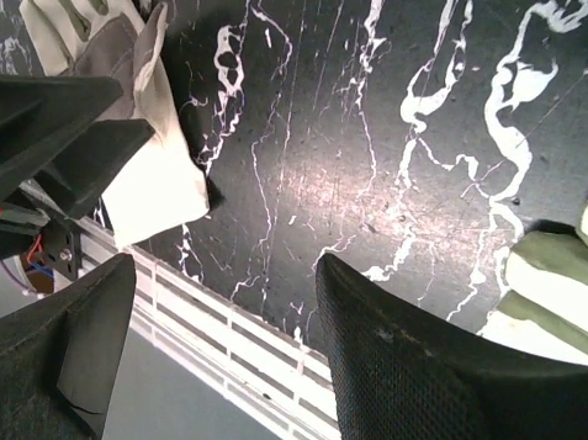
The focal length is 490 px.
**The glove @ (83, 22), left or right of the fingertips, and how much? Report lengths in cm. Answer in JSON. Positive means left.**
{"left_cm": 12}

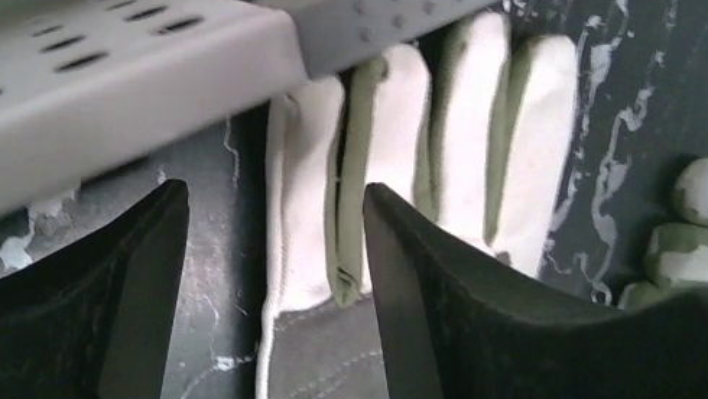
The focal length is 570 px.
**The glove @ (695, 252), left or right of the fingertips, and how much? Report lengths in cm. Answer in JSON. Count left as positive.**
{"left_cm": -22}

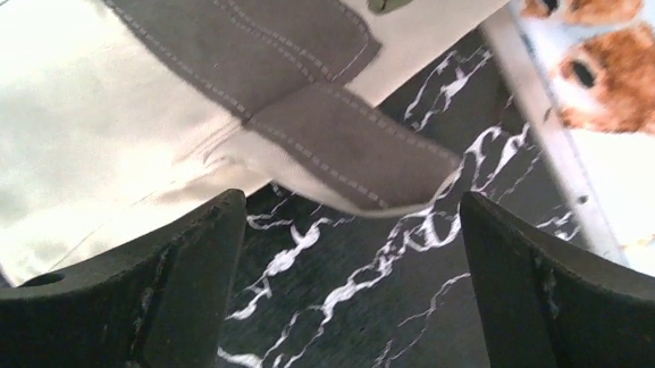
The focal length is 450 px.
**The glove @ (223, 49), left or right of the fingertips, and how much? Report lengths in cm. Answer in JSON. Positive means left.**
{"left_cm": 5}

